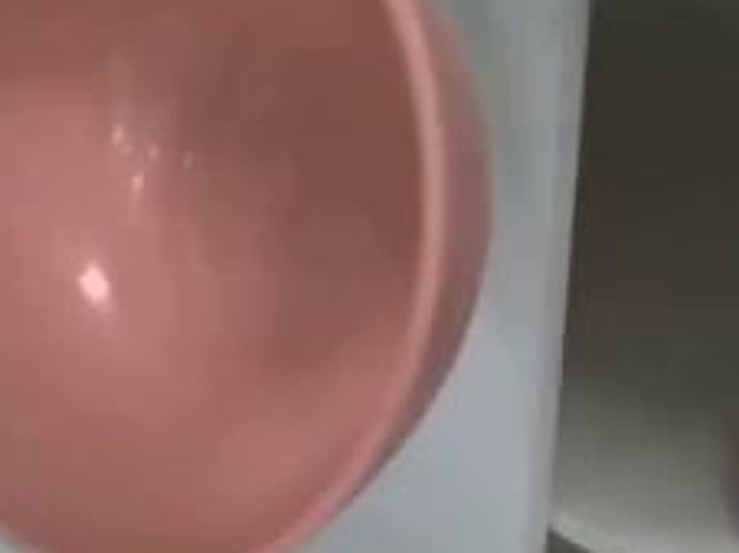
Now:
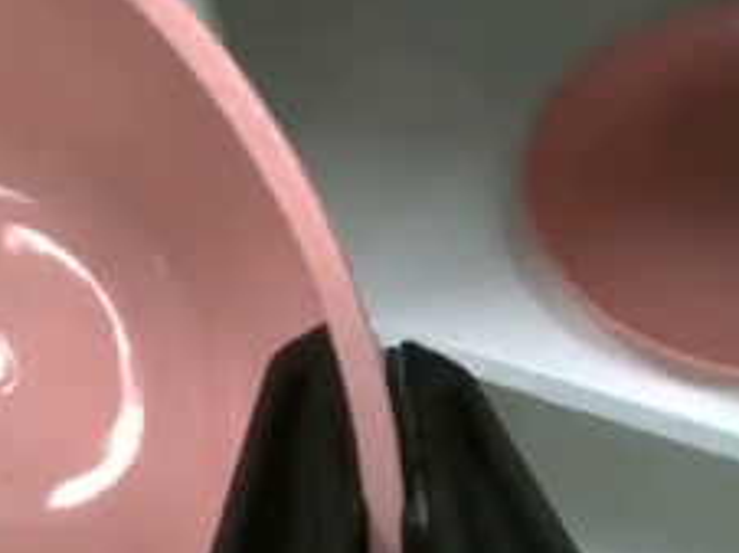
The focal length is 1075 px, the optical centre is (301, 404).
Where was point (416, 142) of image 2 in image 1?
[660, 397]
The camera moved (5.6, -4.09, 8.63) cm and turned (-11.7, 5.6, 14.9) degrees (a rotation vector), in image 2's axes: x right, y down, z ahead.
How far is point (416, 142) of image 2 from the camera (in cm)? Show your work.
In image 1: (660, 397)
Lens distortion: small
Corrected for the turn = (660, 397) rotated by (11.7, -5.6, -14.9) degrees = (514, 100)
Parallax in x = 514 − 416 = 98 px
Pixels from centre = 514 − 301 = 213 px
Depth = (focal length × move right − pixels from centre × move ahead) / parallax = (1075 × 5.6 − 213 × 8.63) / 98 = (6020 − 1838.19) / 98 = 4181.81 / 98 = 42.7 cm
